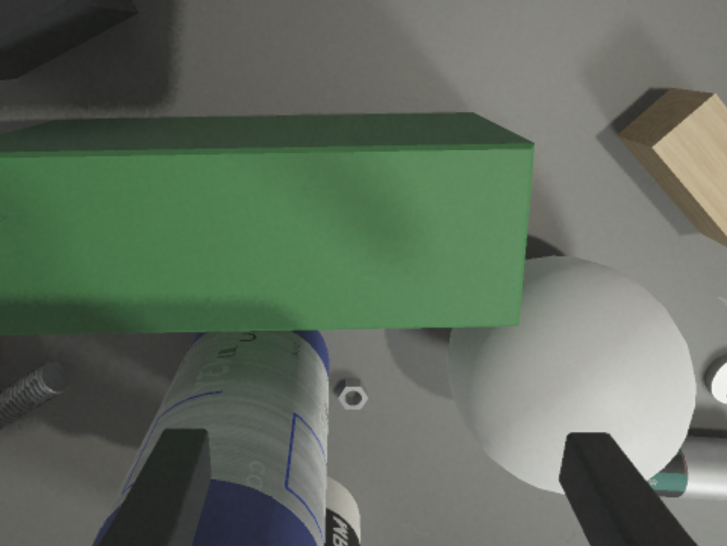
Prompt: In the left-right direction, how far is the battery at (717, 472) from the fingers?
Response: Right: 124 mm.

Prompt: Please say if the block at (711, 169) is on the left or right of the tool.
Response: Right.

Prompt: In the left-right direction, how far is the block at (240, 223) from the fingers?
Response: Left: 31 mm.

Prompt: how far is the block at (711, 169) in front of gripper along the direction its pointing
Response: 69 mm.

